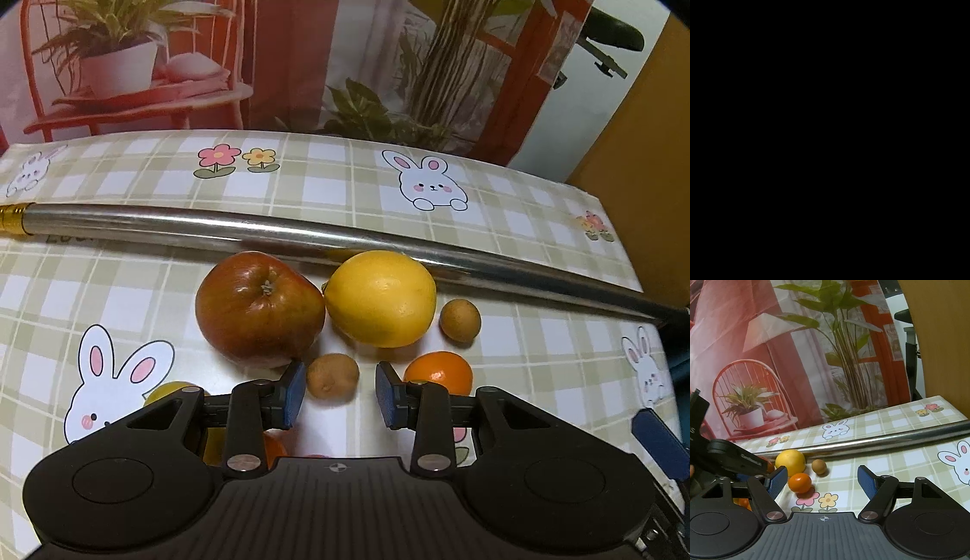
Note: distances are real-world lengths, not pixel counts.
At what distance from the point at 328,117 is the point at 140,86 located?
0.316 metres

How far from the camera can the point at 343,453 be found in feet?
0.534

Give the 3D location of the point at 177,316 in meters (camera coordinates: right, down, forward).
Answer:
(-0.101, 0.016, 0.185)

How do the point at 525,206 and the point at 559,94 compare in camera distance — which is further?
the point at 559,94

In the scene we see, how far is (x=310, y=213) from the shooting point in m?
0.243

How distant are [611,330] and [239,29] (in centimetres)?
58.0

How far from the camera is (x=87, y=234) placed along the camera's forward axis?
0.622 ft

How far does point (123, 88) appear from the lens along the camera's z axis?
1.131ft

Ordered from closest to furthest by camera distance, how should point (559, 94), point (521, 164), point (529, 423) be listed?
point (529, 423), point (559, 94), point (521, 164)

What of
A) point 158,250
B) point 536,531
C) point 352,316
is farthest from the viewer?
point 158,250

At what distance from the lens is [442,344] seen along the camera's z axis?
0.204 meters

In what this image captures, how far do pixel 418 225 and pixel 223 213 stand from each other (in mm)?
153

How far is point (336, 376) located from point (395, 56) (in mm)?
450

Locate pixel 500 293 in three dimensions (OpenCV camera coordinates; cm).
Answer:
(12.7, 0.2, 23.1)

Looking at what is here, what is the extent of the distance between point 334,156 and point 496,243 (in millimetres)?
168

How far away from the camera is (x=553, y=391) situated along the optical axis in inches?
7.72

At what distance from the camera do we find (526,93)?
402 millimetres

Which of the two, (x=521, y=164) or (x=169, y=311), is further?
(x=521, y=164)

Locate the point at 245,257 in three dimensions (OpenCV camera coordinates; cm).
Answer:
(-4.4, -1.6, 15.1)

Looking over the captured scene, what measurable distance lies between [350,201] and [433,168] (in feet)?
0.372

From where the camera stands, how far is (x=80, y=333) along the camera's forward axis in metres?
0.165

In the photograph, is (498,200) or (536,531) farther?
(498,200)

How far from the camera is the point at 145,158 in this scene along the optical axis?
0.255 m
